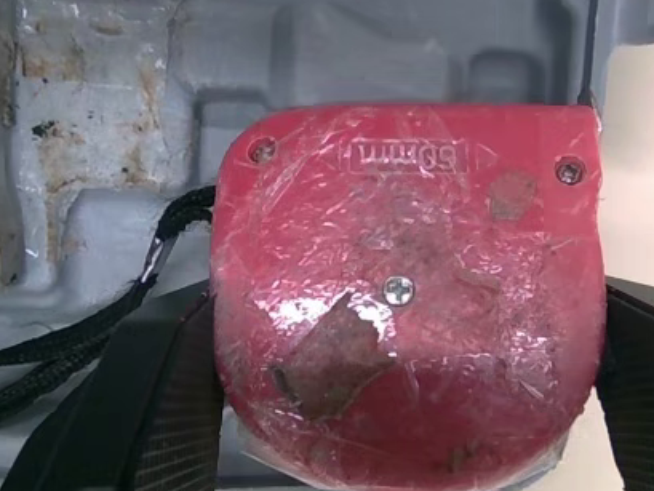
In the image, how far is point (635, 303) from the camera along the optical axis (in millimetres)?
83

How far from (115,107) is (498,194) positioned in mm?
65

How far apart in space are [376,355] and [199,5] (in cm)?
6.8

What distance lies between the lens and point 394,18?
11.4 cm

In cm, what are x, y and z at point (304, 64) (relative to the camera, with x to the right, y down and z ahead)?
(-0.4, -3.2, 11.1)

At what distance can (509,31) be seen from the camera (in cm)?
11.6

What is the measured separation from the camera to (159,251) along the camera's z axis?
11.2 centimetres

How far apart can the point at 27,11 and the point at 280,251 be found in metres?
0.062

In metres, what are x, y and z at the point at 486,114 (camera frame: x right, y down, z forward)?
(0.023, -0.019, 0.089)

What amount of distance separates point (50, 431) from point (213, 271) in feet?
0.103

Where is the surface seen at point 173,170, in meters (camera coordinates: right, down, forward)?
(-0.026, -0.013, 0.109)

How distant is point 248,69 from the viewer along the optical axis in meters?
0.109

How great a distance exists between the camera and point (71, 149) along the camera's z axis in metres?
0.107

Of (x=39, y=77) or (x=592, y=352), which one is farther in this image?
(x=39, y=77)

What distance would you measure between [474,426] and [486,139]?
3.9 cm

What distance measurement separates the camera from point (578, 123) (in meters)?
0.088

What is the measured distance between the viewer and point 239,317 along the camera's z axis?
0.282 ft

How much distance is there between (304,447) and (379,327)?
1.9 cm

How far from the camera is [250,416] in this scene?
8.6 cm

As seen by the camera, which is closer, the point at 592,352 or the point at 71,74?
the point at 592,352
